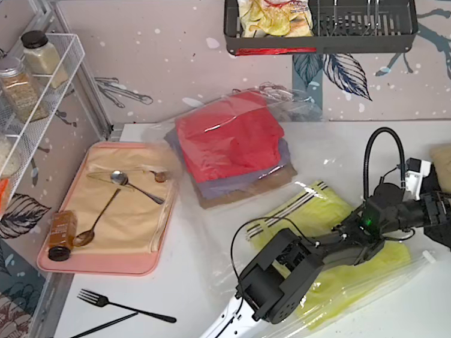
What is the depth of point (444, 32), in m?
1.093
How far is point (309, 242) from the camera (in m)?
0.730
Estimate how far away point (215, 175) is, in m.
0.991
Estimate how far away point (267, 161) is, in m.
1.039
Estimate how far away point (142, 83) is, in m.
1.179
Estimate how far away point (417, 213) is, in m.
0.894
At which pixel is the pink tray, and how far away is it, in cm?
(116, 218), 103.3 cm
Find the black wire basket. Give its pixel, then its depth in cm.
(350, 17), 109.4 cm
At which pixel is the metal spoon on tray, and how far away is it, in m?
(123, 180), 1.095 m
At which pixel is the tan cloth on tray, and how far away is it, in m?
(124, 195), 1.078 m
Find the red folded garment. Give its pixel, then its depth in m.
(235, 135), 1.076 m
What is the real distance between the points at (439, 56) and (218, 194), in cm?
67.3
